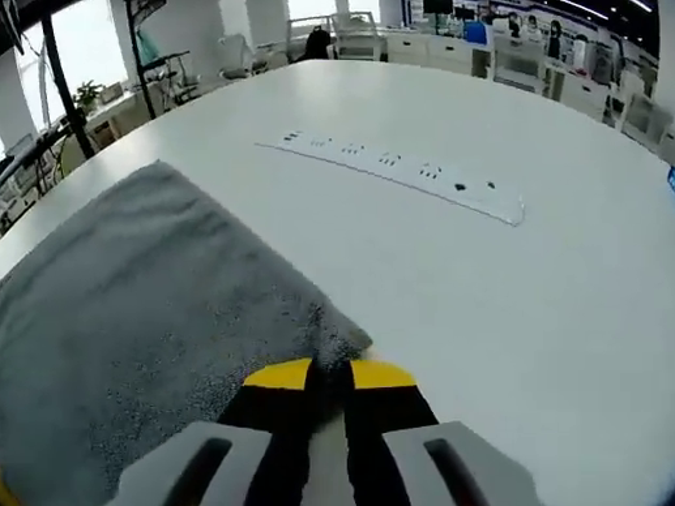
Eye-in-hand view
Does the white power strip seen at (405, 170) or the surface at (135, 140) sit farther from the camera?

the surface at (135, 140)

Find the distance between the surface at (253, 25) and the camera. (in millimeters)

2907 mm

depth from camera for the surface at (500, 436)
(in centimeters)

9.2 cm

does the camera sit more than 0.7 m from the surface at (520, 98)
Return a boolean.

false

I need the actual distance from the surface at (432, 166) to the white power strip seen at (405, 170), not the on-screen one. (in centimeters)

3.0 cm

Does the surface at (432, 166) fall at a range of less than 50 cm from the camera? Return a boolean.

true

